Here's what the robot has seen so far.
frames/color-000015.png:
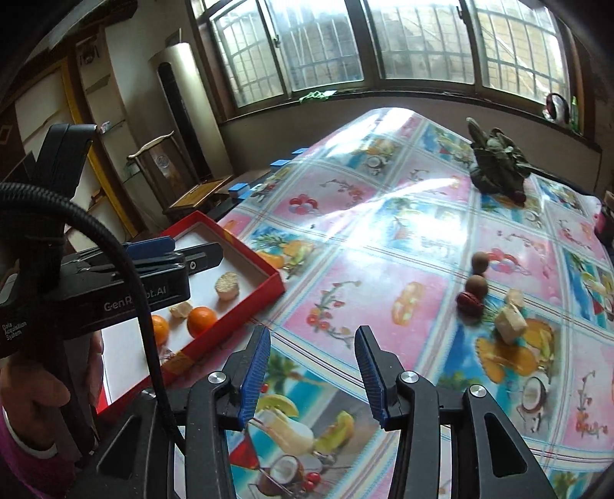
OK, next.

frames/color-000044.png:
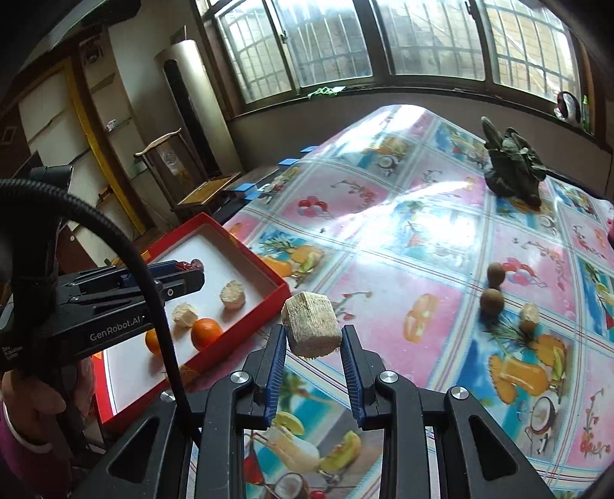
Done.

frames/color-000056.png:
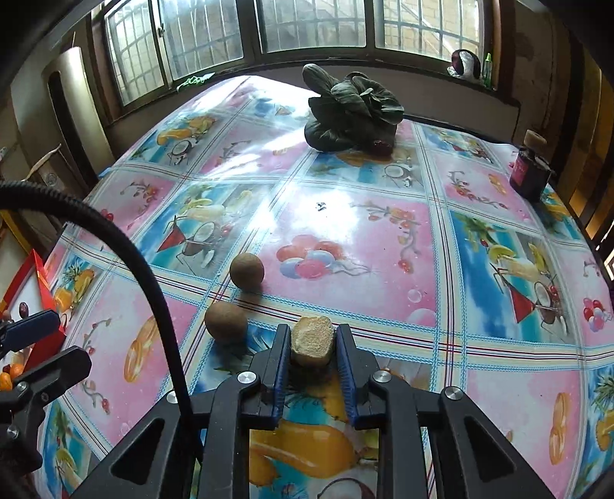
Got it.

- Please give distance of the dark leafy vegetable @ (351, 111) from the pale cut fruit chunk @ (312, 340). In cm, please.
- It's about 27.7 centimeters.
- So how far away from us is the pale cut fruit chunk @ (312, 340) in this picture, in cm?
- Its depth is about 11.5 centimeters.
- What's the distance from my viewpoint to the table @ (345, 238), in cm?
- Around 17.5 centimeters.
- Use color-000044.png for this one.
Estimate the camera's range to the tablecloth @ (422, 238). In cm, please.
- Somewhere near 26.1 centimeters.
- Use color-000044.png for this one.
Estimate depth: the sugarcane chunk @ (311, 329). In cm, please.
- Maybe 11.0 centimeters.
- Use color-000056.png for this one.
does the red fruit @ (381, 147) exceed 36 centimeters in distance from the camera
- nope
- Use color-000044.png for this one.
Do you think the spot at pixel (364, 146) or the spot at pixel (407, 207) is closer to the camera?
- It's the spot at pixel (407, 207).
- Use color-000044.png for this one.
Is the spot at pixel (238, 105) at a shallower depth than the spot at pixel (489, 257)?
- nope
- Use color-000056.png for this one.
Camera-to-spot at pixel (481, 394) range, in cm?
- 9.6 centimeters or so.
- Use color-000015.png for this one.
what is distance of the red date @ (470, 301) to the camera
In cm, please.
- Estimated at 17.7 centimeters.
